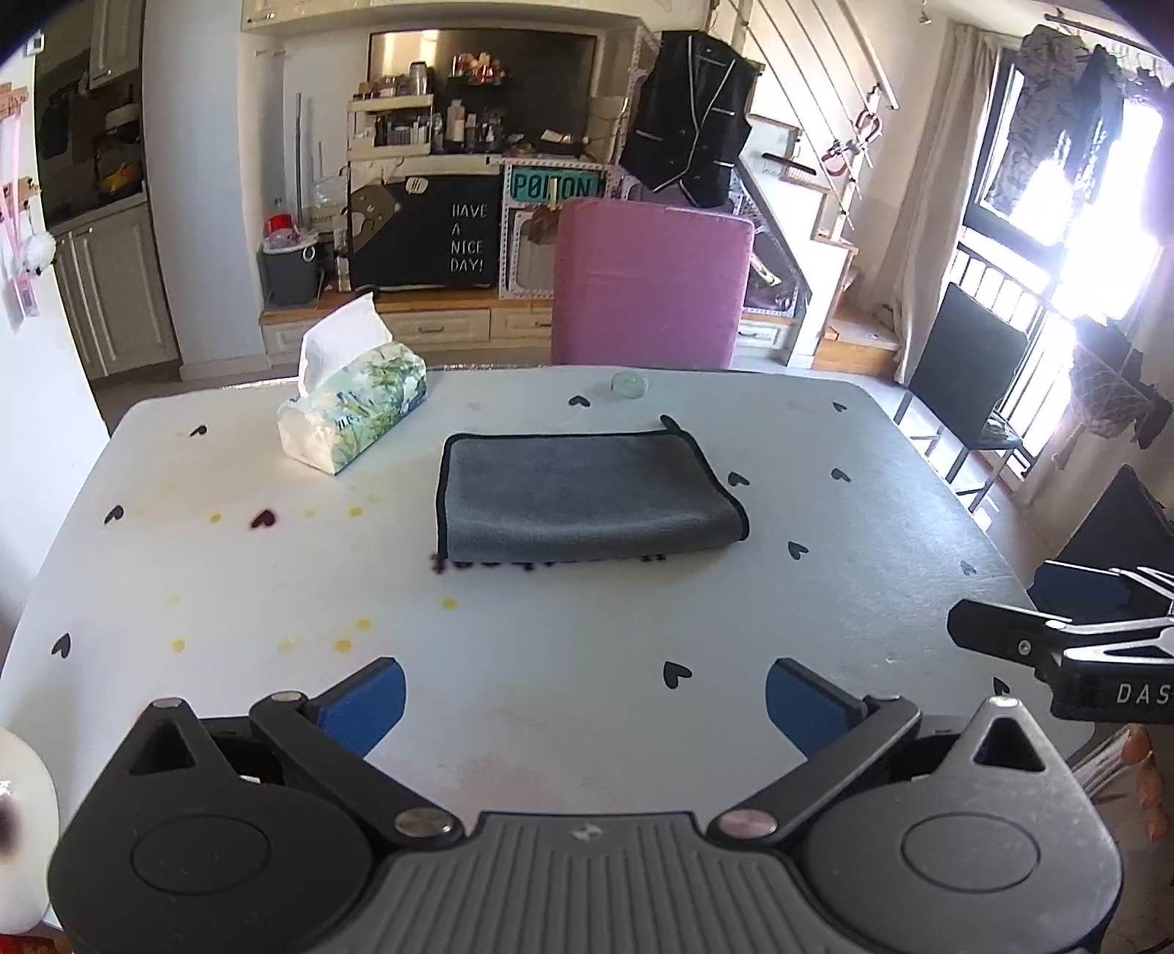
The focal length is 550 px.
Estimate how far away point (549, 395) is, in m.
0.684
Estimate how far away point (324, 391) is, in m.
0.505
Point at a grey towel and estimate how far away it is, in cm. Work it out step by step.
Pixel: (515, 498)
Opposite edges: (437, 504), (719, 482)
Apparent size = √((719 - 437)² + (504 - 482)²) = 283 px
Actual size ≈ 29.1 cm
Distance = focal length × actual size / apparent size = 550 × 29.1 / 283 = 56.6 cm
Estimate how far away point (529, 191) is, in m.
1.717
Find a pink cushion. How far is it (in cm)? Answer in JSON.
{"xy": [650, 282], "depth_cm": 183.2}
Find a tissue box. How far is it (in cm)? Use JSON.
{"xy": [328, 425], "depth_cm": 49.8}
